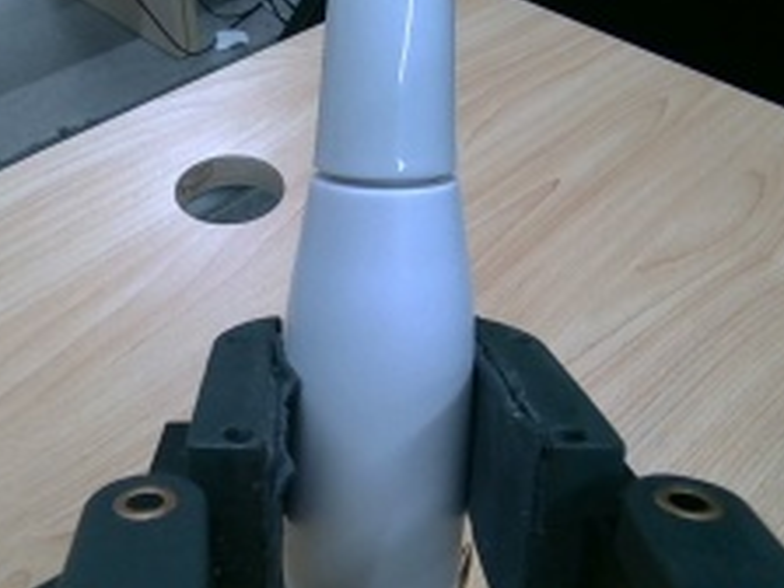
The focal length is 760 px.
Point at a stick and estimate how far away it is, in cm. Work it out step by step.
Location: (379, 383)
Edges: (288, 338), (470, 340)
Span in the image = √((470 - 288)² + (340 - 338)²) = 182 px
Real span ≈ 2.2 cm
Distance from the camera = focal length · real span / span in the image = 760 · 2.2 / 182 = 9.2 cm
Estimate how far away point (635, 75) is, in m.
0.399
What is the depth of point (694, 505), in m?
0.072
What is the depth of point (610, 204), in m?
0.330
